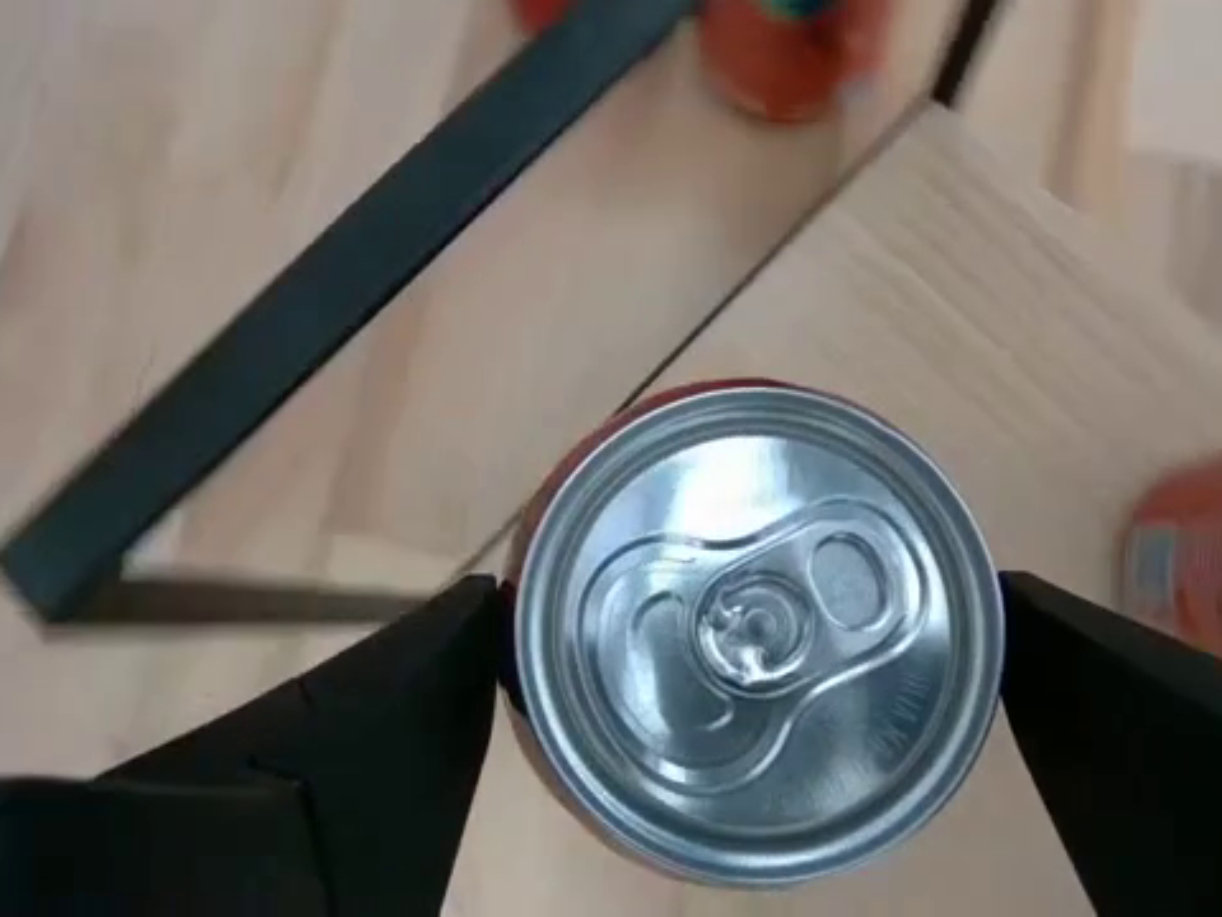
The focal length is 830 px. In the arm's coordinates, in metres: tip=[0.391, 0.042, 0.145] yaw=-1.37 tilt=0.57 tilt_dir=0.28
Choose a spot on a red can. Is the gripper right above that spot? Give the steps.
Red can: at (754, 625)
Going straight down, the gripper lands at: (757, 602)
Error right in the picture ≈ -0.002 m
Error up in the picture ≈ -0.004 m
Picture right, in the arm's axes = (cos(yaw), sin(yaw)) = (cos(-1.37), sin(-1.37)) = (0.199, -0.980)
Picture up, in the arm's axes = (-sin(yaw), cos(yaw)) = (0.980, 0.199)
Move = error right · picture right + error up · picture up = -0.002 · (0.199, -0.980) + (-0.004) · (0.980, 0.199) = (-0.004, 0.001) m
Target = tip + move = (0.391, 0.042) + (-0.004, 0.001) = (0.387, 0.043) m
Distance to move = √((-0.004)² + 0.001²) = 0.004 m
Lined up (within 0.02 m)? 0.004 < 0.02, so yes
